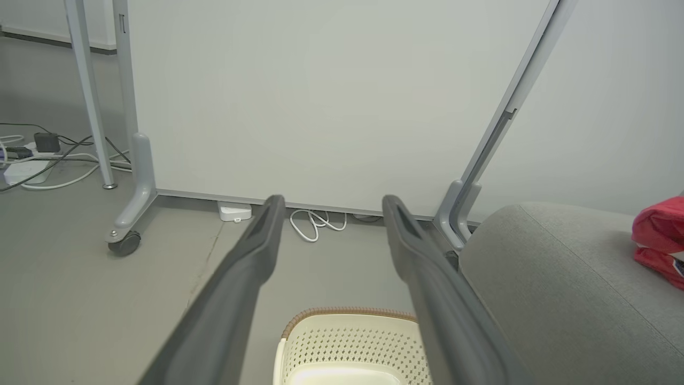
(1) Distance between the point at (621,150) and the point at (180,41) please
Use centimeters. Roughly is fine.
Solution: 144 cm
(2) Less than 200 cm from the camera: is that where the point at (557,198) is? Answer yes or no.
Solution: Yes
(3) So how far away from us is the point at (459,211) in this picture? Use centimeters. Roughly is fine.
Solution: 94 cm
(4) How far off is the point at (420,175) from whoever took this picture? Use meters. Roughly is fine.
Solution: 0.84 m
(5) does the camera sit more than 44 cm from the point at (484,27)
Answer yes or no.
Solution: Yes
